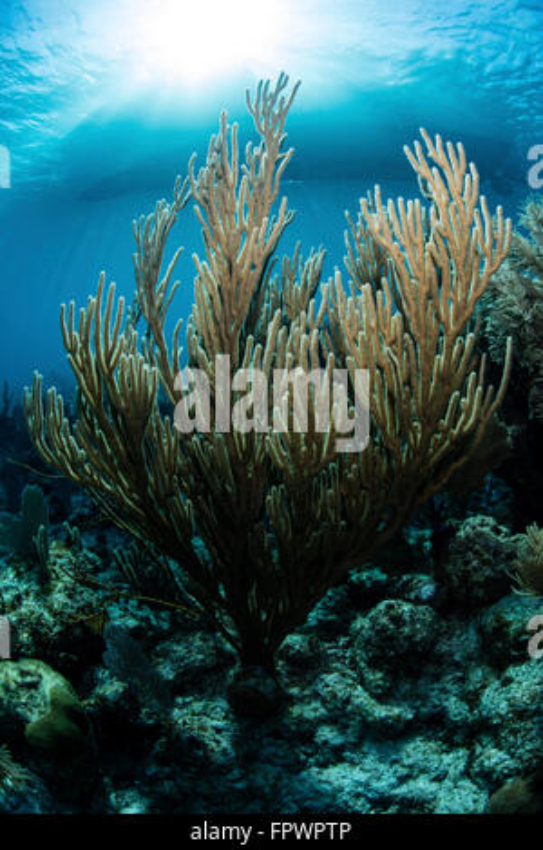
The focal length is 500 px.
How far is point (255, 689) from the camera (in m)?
2.938
